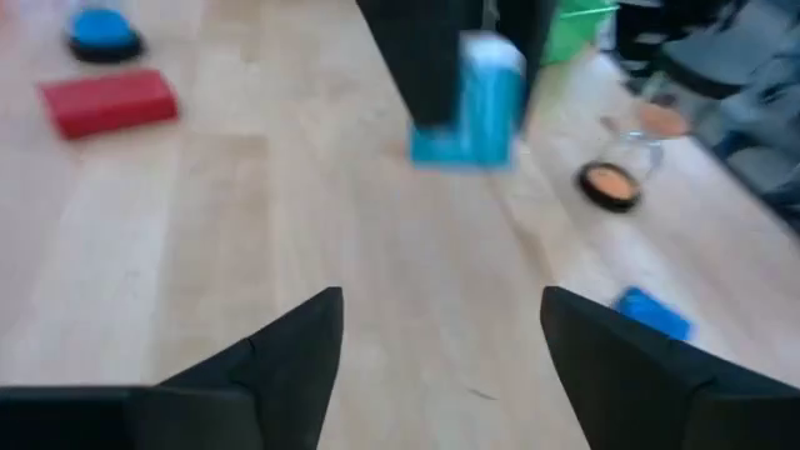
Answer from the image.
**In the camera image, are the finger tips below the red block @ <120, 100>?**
Yes

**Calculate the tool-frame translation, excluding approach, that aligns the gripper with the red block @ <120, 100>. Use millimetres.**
Left: 170 millimetres and up: 47 millimetres

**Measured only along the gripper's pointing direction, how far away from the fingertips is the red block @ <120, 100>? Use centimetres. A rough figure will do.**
Approximately 14 centimetres

